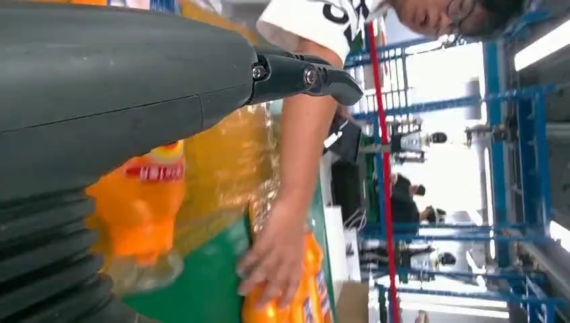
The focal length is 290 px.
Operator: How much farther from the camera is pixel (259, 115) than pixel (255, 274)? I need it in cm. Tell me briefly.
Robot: Pixel (259, 115) is farther by 10 centimetres.
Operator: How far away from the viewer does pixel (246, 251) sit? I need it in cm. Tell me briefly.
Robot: It's about 48 centimetres away.
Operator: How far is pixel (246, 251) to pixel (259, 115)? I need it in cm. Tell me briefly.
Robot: Straight line: 23 centimetres.
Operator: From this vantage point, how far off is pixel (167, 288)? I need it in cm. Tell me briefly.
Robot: Depth: 31 centimetres.
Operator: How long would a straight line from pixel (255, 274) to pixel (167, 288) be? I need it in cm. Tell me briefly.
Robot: Approximately 14 centimetres.
